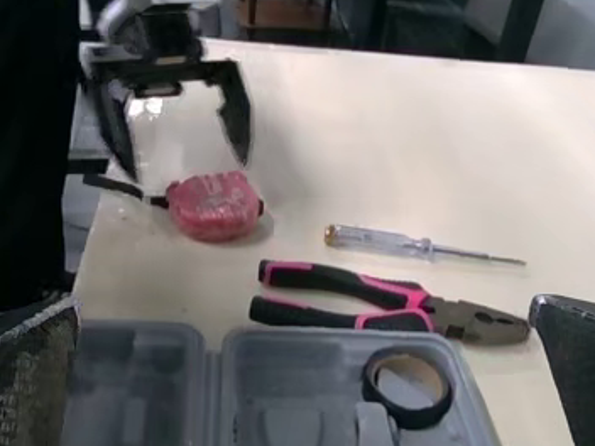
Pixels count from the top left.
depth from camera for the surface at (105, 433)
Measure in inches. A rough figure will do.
About 11 in from the camera.

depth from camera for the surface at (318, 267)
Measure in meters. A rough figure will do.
0.38 m or so.

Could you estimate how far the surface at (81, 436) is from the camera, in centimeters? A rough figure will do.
Somewhere near 27 cm.

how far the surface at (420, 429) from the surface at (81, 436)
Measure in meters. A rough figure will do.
roughly 0.15 m

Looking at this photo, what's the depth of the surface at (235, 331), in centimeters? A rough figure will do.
Somewhere near 32 cm.

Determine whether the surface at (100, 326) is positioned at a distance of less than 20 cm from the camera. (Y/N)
N.

